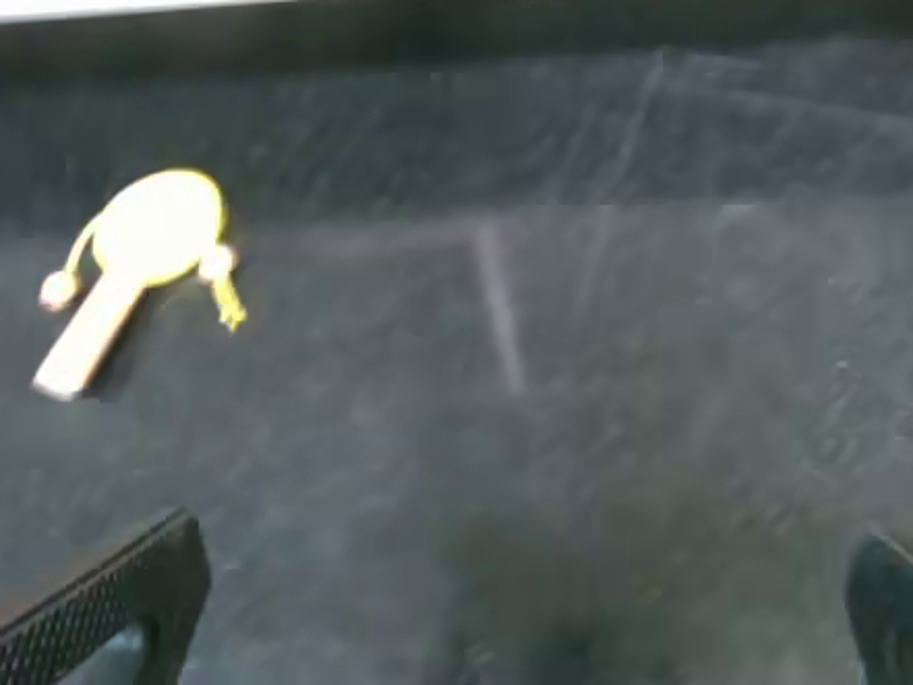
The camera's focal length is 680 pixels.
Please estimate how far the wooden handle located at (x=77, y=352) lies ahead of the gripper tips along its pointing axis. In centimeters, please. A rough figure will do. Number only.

14

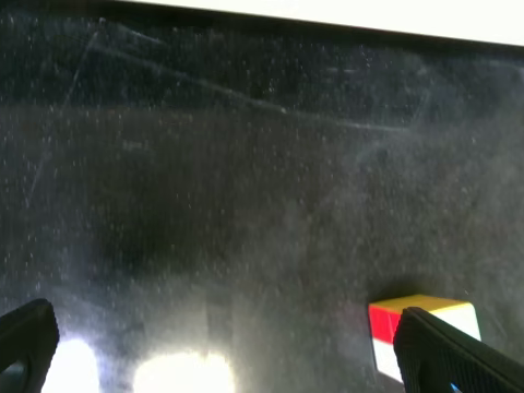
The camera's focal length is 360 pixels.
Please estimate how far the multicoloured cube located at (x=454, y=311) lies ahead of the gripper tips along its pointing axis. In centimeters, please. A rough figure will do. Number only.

11

